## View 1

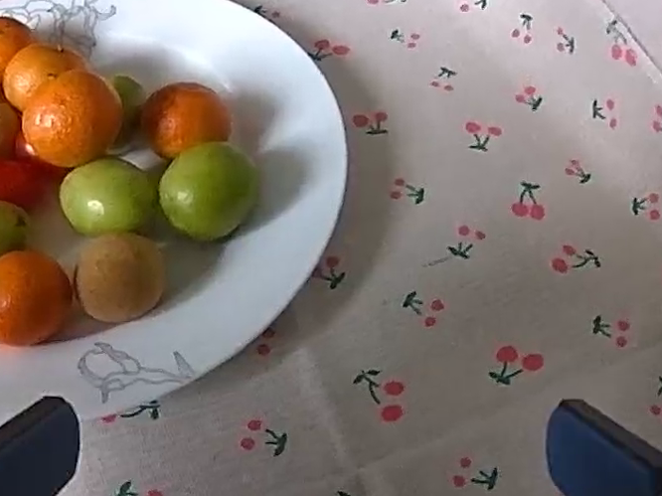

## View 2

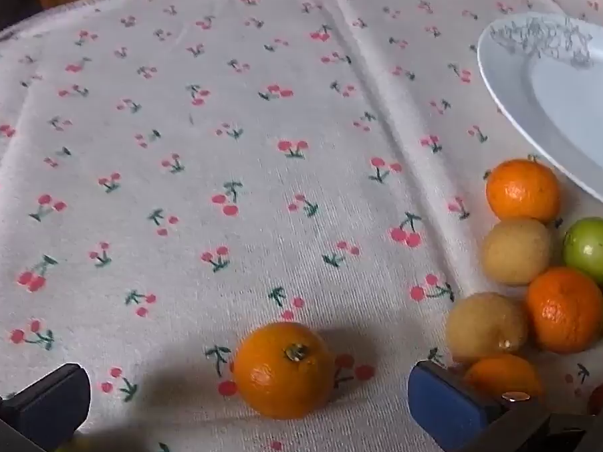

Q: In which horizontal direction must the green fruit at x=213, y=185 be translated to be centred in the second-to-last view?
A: Right
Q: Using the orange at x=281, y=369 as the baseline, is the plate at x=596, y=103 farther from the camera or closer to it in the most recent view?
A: Farther
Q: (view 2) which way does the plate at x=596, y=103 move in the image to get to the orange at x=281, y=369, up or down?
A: Down
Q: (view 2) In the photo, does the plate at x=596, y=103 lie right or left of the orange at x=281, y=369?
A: Right
